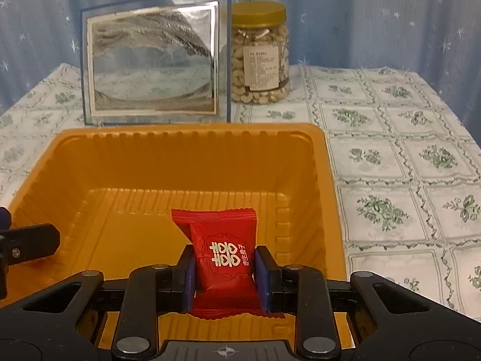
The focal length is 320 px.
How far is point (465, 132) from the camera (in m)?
0.364
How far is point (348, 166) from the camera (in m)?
0.336
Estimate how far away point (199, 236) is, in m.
0.131
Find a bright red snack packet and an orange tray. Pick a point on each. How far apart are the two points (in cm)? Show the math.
Bright red snack packet: at (222, 237), depth ≈ 13.1 cm
Orange tray: at (107, 187), depth ≈ 33.2 cm
Gap across the image ≈ 12.9 cm
Depth gap = 33.2 − 13.1 = 20.1 cm
Distance = √(gap across the image² + depth gap²) = √(12.9² + 20.1²) = 23.9 cm
